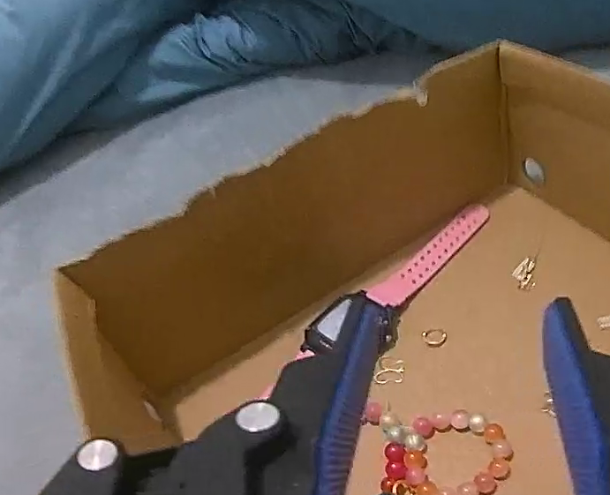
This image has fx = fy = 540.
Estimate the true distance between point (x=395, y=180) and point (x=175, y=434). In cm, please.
20.3 centimetres

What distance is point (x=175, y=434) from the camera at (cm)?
29.7 centimetres

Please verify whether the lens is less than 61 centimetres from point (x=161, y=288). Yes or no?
yes

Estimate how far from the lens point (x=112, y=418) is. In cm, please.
20.4 centimetres

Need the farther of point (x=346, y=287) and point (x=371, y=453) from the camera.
point (x=346, y=287)

